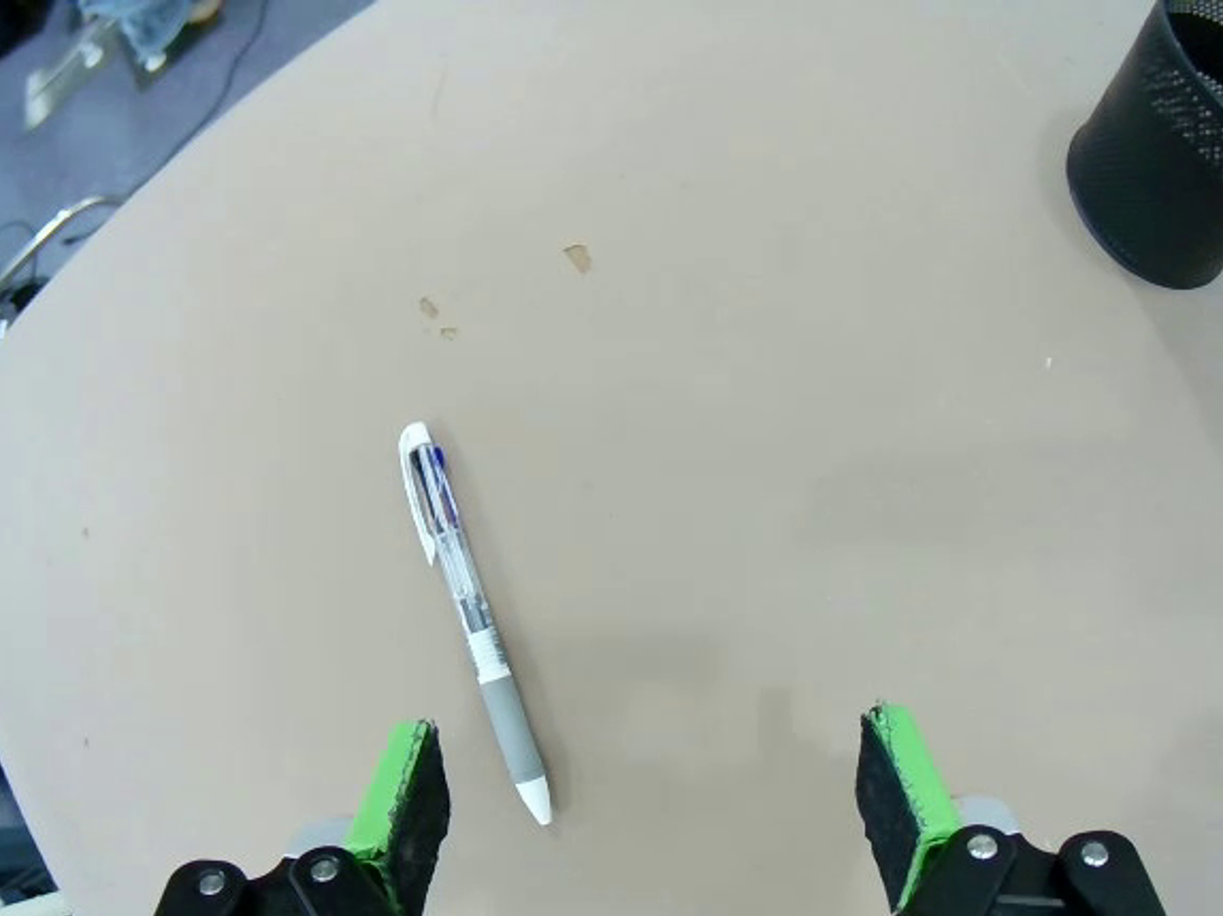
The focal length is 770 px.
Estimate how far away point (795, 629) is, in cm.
23.9
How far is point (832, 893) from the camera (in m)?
0.227
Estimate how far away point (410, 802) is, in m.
0.120
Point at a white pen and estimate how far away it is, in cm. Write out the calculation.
Pixel: (474, 618)
Edges: (409, 427), (535, 818)
Span in pixels = sqrt((535 - 409)**2 + (818 - 427)**2) = 411 px
Real span ~ 13.8 cm
Depth = focal length * real span / span in pixels = 770 * 13.8 / 411 = 25.9 cm
